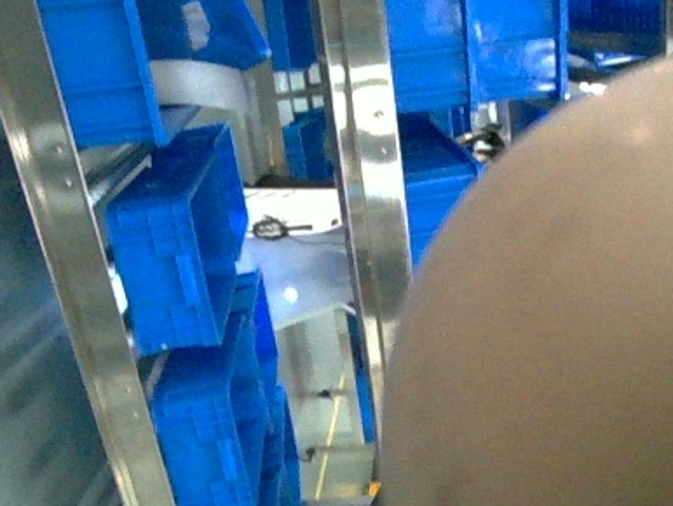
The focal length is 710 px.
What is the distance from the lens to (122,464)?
1.449 metres

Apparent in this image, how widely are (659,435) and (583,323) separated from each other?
1.1cm

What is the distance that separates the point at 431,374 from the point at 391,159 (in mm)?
1115

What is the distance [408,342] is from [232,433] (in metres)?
1.493

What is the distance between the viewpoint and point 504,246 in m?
0.068

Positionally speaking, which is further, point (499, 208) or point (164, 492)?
point (164, 492)

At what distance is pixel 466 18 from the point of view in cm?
111.0

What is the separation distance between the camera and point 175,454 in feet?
5.035

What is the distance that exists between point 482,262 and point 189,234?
4.411ft

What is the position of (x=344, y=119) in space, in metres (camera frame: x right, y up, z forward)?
(0.016, 0.217, 1.160)

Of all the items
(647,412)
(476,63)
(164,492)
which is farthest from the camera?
(164,492)

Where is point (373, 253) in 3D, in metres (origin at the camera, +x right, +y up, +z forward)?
(0.068, -0.003, 1.230)

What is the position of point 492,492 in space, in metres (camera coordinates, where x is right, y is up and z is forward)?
(0.014, -0.022, 0.063)

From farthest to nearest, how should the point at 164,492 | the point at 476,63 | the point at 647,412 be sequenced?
1. the point at 164,492
2. the point at 476,63
3. the point at 647,412

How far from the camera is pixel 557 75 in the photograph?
3.742 ft

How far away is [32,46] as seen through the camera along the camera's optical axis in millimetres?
1174

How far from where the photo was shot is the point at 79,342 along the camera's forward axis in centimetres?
133.9

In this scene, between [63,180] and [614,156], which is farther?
[63,180]

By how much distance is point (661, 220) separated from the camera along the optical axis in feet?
0.189

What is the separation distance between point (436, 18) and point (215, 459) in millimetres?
1010

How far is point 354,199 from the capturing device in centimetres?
120.0

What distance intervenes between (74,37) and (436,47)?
0.578 meters

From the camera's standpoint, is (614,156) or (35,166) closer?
(614,156)
